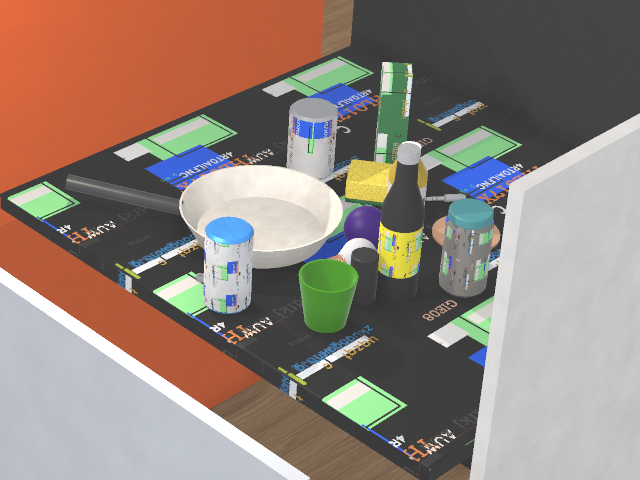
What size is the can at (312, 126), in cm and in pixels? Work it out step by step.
Real size ≈ 11.7 cm
Edges: (309, 174), (314, 98)
Size in the image = √((314 - 309)² + (174 - 98)²) = 76 px
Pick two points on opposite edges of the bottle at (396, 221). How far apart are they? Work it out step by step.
Real size ≈ 5.9 cm
Edges: (380, 220), (423, 224)
Size in the image = √((423 - 380)² + (224 - 220)²) = 43 px
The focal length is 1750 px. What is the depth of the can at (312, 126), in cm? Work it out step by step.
Depth = focal length × real size / size in the image = 1750 × 11.7 / 76 = 269.4 cm
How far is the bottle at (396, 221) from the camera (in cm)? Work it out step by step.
Depth = focal length × real size / size in the image = 1750 × 5.9 / 43 = 240.1 cm
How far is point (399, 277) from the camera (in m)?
2.430
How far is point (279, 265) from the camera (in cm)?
250.3
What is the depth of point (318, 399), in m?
2.264
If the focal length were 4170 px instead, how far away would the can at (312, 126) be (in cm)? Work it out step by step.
Depth = focal length × real size / size in the image = 4170 × 11.7 / 76 = 642.0 cm
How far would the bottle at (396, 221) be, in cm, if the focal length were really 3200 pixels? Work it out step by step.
Depth = focal length × real size / size in the image = 3200 × 5.9 / 43 = 439.1 cm
